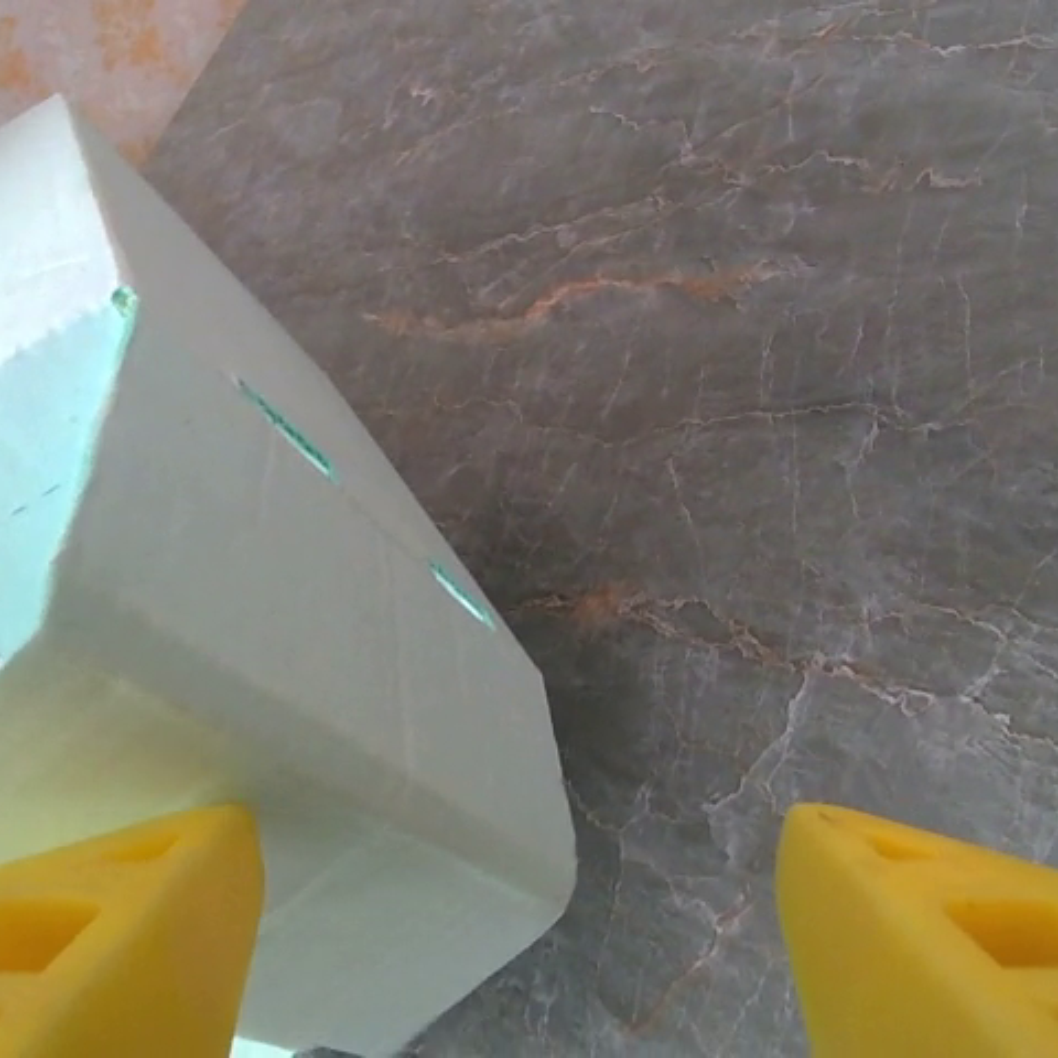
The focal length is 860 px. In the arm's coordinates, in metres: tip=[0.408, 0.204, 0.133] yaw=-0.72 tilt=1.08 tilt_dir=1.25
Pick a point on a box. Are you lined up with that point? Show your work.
Box: pixel (223, 620)
Where the gripper would land, going straight down: (850, 907)
Offset right in the image ≈ -0.016 m
Offset up in the image ≈ 0.019 m
Image right, in the arm's axes = (cos(yaw), sin(yaw)) = (cos(-0.72), sin(-0.72)) = (0.752, -0.659)
Image up, in the arm's axes = (-sin(yaw), cos(yaw)) = (0.659, 0.752)
Move = offset right * image right + offset up * image up = -0.016 * (0.752, -0.659) + 0.019 * (0.659, 0.752) = (0.000, 0.025) m
Target = tip + move = (0.408, 0.204) + (0.000, 0.025) = (0.408, 0.229) m
Length of the move = sqrt(0.000^2 + 0.025^2) = 0.025 m
Lined up (within 0.02 m)? 0.025 >= 0.02, so no
